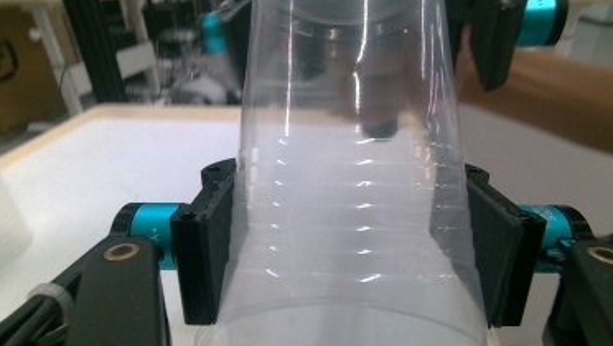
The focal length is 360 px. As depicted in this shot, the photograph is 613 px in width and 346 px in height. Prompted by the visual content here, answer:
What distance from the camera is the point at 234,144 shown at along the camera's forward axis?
18.79 inches

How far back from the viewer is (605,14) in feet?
12.704

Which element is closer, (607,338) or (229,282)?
(607,338)

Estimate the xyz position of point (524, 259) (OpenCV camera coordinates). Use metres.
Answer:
(0.045, 0.018, 0.073)

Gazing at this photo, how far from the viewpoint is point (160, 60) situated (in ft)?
9.325

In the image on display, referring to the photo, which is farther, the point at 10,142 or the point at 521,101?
the point at 10,142

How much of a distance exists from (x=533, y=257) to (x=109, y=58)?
4.554 ft

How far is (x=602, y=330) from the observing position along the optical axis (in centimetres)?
5.3

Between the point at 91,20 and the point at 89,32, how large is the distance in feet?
0.119

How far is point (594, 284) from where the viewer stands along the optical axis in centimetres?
5.9

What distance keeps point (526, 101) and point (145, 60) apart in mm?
2617

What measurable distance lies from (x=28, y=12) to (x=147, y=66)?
68.2cm

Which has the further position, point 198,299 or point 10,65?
point 10,65

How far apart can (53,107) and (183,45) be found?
3.257 ft

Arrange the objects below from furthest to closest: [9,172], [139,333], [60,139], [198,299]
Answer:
[60,139] > [9,172] > [198,299] > [139,333]

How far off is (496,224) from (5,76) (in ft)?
8.467

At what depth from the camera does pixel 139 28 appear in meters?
2.394

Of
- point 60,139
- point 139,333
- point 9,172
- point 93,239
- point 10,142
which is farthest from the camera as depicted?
point 10,142

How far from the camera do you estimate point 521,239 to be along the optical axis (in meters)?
0.072

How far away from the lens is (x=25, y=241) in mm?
301

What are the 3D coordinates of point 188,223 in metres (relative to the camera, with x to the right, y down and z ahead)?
(-0.024, 0.010, 0.073)

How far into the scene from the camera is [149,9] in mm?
3369

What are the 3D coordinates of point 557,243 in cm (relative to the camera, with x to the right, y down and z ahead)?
(5.4, 1.5, 7.5)
